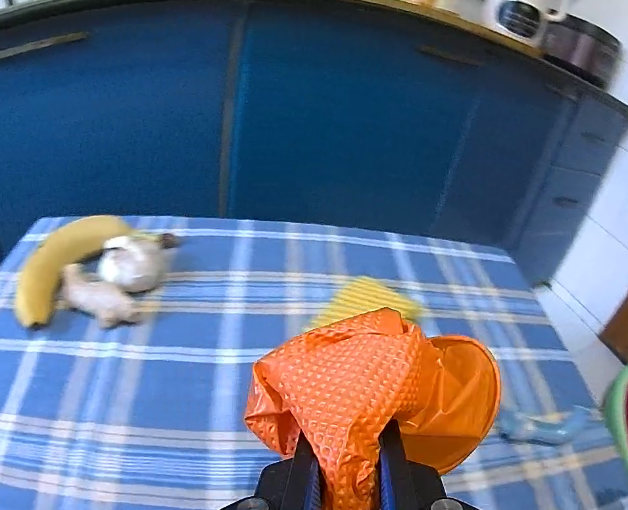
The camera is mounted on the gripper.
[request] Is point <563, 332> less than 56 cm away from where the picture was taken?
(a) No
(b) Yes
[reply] (a) No
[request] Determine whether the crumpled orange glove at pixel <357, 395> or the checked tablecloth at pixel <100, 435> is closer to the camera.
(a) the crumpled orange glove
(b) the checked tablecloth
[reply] (a) the crumpled orange glove
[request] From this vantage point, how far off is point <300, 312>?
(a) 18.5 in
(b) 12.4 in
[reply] (b) 12.4 in
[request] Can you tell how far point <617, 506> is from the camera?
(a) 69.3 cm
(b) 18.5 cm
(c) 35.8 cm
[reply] (b) 18.5 cm
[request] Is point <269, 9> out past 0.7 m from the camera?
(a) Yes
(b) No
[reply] (b) No
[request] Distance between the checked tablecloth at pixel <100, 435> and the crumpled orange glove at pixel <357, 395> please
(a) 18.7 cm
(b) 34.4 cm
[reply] (a) 18.7 cm
